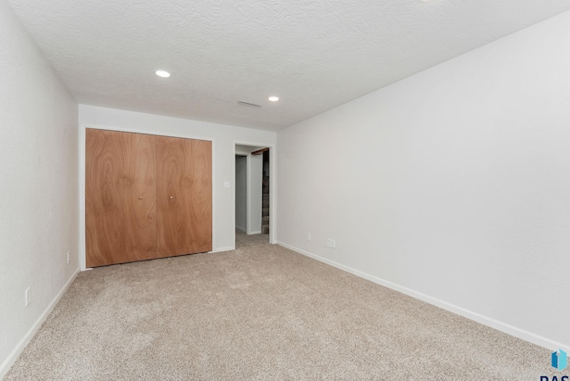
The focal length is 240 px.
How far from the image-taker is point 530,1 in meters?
1.57

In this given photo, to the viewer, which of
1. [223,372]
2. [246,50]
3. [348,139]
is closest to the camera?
[223,372]

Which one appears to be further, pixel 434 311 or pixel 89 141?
pixel 89 141

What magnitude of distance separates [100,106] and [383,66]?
376cm

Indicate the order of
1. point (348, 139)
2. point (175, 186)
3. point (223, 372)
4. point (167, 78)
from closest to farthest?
point (223, 372) → point (167, 78) → point (348, 139) → point (175, 186)

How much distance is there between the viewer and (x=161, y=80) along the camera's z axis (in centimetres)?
265

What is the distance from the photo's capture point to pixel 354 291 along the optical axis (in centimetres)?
271

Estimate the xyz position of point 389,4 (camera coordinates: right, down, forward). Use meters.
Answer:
(0.68, -1.20, 1.58)

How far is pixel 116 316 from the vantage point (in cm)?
215

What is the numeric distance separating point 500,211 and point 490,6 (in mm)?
1474

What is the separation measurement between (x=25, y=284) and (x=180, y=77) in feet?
7.15

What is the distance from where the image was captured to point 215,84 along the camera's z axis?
2768 mm

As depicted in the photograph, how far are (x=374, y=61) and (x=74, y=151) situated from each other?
3.73m

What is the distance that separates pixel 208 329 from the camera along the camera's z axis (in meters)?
1.96

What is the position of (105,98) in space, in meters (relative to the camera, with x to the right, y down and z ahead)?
(-2.35, -1.20, 3.19)

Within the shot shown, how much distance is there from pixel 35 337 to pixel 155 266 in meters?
1.76

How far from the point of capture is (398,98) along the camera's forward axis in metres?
2.72

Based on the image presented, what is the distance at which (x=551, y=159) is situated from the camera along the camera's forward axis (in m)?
1.73

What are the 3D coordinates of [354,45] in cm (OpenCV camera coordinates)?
(58, -119, 203)

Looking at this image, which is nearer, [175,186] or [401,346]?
[401,346]

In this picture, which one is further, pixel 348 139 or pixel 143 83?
pixel 348 139

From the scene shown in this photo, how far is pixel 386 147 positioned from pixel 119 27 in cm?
272

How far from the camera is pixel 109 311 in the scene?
7.37ft
